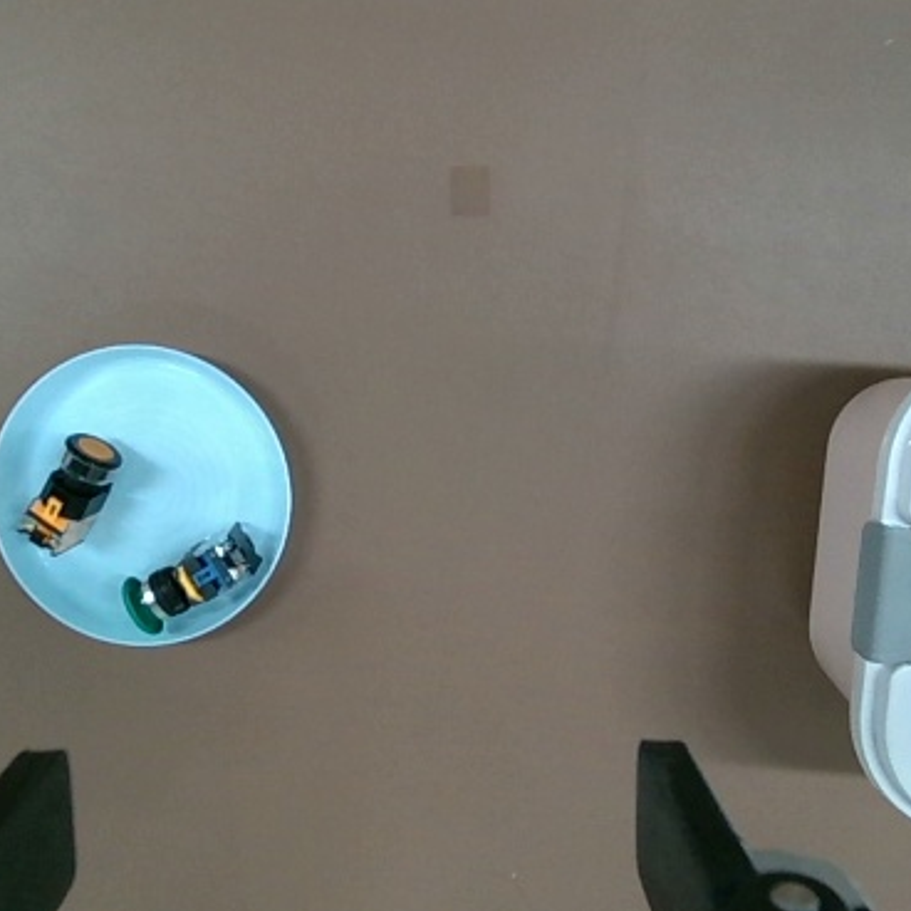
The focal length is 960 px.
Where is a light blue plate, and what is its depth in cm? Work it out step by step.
Pixel: (201, 449)
Edge pixels: (139, 345), (139, 644)
Span in the image = 644 - 345 = 299 px
Actual span ≈ 18.5 cm
Depth = focal length × actual span / span in the image = 960 × 18.5 / 299 = 59.4 cm
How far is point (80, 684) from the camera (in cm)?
61.1
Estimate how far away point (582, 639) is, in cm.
60.1
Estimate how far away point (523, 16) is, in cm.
57.0
